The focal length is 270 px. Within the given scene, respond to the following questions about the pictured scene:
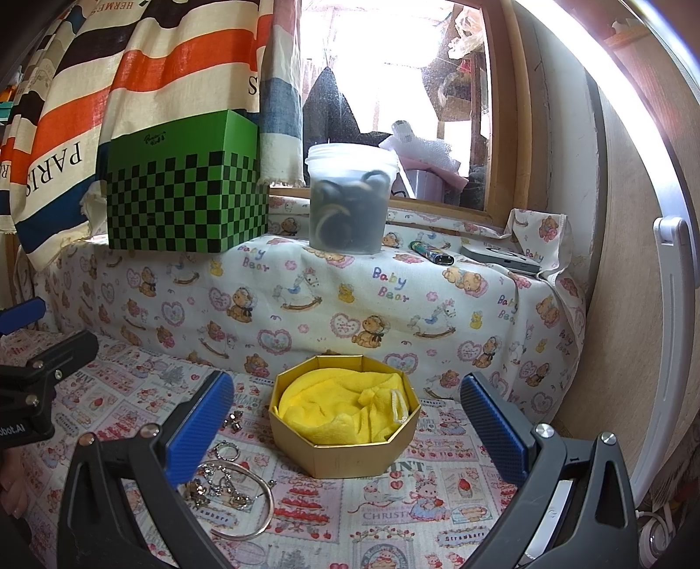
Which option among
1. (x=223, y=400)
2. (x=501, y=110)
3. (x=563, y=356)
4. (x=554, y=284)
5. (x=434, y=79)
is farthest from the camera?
(x=434, y=79)

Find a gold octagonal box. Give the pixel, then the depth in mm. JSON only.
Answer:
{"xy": [345, 455], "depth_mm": 155}

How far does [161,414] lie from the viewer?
0.188m

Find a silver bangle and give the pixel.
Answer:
[258, 523]

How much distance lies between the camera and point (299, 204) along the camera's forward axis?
32.9 centimetres

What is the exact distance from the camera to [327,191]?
23.3 cm

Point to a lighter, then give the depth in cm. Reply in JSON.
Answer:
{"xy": [431, 254], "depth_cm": 25.7}

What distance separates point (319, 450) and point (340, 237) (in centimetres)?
18.1

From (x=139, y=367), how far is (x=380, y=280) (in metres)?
0.294

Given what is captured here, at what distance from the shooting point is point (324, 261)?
0.235 meters

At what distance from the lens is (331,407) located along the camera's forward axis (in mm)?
226

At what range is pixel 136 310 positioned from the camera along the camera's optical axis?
26.2 cm

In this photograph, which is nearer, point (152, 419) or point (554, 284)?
point (152, 419)

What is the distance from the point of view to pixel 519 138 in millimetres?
309

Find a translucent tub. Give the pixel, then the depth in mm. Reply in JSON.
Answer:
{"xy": [350, 199], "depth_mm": 232}

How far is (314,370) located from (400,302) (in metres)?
0.103

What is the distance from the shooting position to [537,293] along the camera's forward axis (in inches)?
8.87

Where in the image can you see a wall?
(576, 138)

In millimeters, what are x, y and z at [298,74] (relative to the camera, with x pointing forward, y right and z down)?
(229, -58, -256)

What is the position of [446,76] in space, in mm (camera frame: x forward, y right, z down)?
(425, 223, -495)

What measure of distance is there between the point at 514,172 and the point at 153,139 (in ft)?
1.582

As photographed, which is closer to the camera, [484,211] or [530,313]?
[530,313]
